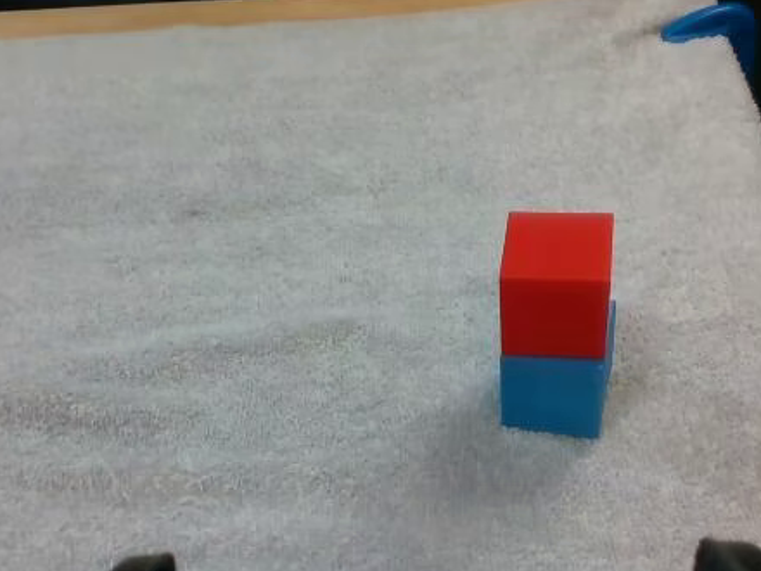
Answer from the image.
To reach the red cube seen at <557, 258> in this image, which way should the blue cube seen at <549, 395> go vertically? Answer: Up
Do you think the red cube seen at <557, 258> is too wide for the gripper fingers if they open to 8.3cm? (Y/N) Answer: N
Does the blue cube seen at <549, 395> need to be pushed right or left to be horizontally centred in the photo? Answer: Left
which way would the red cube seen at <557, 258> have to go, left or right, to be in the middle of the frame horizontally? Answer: Left
